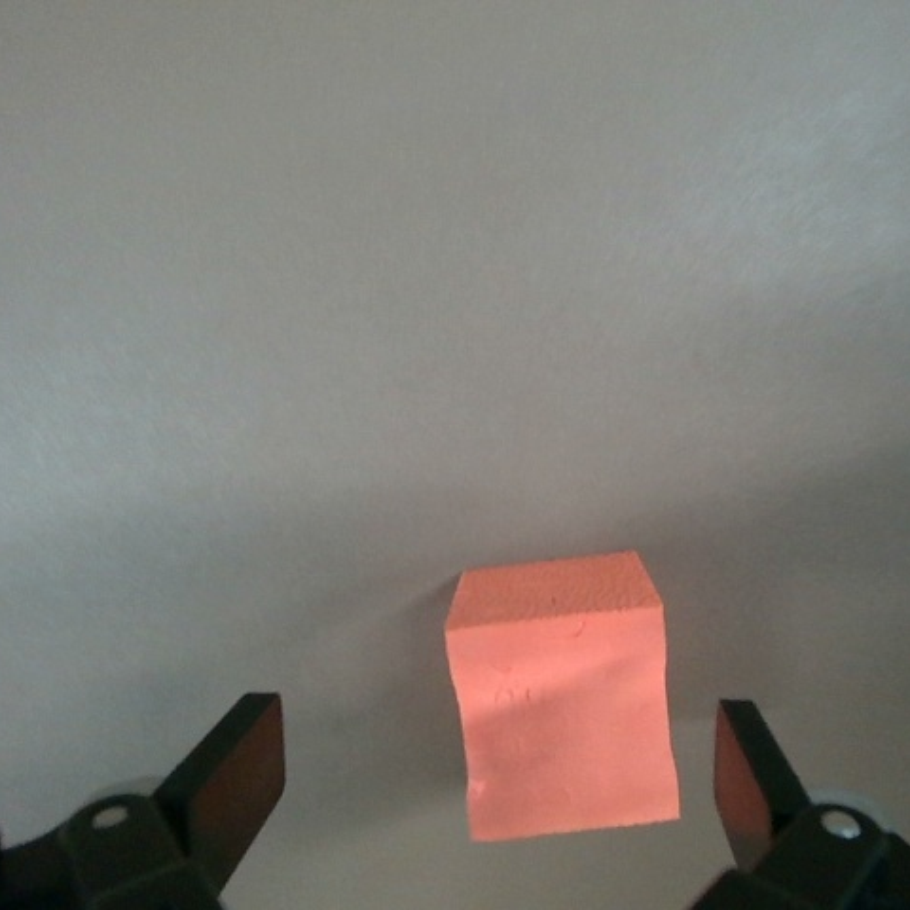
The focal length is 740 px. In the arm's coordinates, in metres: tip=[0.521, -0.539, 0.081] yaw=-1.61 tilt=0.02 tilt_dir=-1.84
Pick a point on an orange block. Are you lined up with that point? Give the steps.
Orange block: pixel (560, 692)
Spot straight below the gripper: (505, 688)
Error right in the picture: about 0.015 m
Error up in the picture: about -0.001 m
Picture right, in the arm's axes = (cos(yaw), sin(yaw)) = (cos(-1.61), sin(-1.61)) = (-0.039, -0.999)
Picture up, in the arm's axes = (-sin(yaw), cos(yaw)) = (0.999, -0.039)
Move = error right * picture right + error up * picture up = 0.015 * (-0.039, -0.999) + (-0.001) * (0.999, -0.039) = (-0.002, -0.015) m
New position = tip + move = (0.521, -0.539) + (-0.002, -0.015) = (0.519, -0.554) m
Length of the move = sqrt((-0.002)^2 + (-0.015)^2) = 0.015 m
Lined up (within 0.02 m)? 0.015 < 0.02, so yes
